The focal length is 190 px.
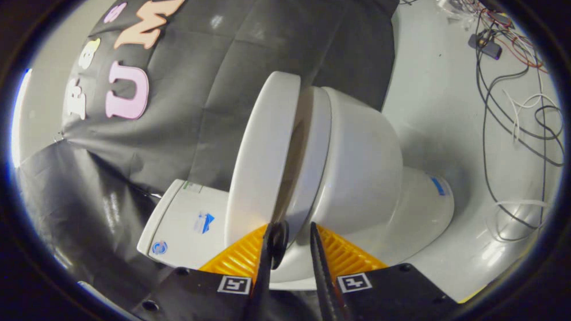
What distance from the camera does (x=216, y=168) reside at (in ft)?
2.58

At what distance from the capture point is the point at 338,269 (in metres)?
0.08

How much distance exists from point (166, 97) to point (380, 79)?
89.7cm

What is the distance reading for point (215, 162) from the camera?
2.535ft

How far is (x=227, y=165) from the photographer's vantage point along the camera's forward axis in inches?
30.81

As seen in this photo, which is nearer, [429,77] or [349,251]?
[349,251]

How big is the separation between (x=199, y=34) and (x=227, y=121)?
43.8cm

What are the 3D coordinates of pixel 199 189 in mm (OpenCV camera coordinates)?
(-273, 108, 548)

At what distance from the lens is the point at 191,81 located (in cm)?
60.5

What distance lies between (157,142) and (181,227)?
1.721ft

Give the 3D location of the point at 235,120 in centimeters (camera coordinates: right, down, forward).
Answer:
(-19.4, -17.6, 69.4)

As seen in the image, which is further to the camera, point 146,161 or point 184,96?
point 146,161

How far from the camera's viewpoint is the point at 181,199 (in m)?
0.49

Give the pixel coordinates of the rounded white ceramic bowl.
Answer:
(364, 169)

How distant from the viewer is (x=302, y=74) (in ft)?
2.06

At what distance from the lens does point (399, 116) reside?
0.60m

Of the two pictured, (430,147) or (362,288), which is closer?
(362,288)

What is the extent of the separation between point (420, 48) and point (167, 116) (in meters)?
1.09
